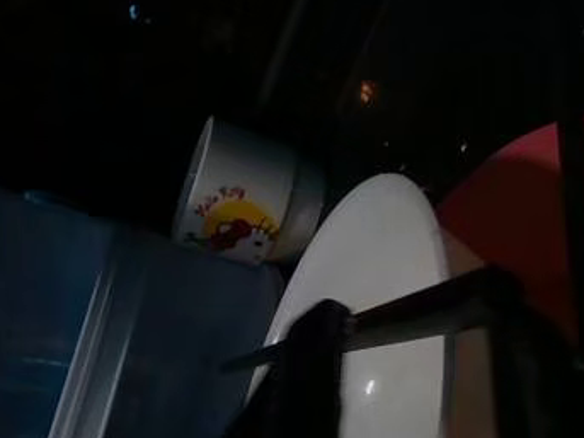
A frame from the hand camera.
[request] Compare the depth of point x=540, y=379 and point x=516, y=150. Which is farther?
[reply] Point x=516, y=150.
[request] Compare the depth of point x=133, y=285 and point x=562, y=186. Which is farther?
[reply] Point x=133, y=285.
[request] Compare the depth of point x=530, y=205 and point x=251, y=219. Which is farther?
[reply] Point x=251, y=219.
[request] depth of point x=518, y=225
[reply] 20.2 cm.
[request] From point x=540, y=379, how far is point x=530, y=205?
[reply] 12.7 cm.
[request] How far would I have to move to get from point x=133, y=285 to point x=251, y=219 in a straight line?
[reply] 8.8 cm.
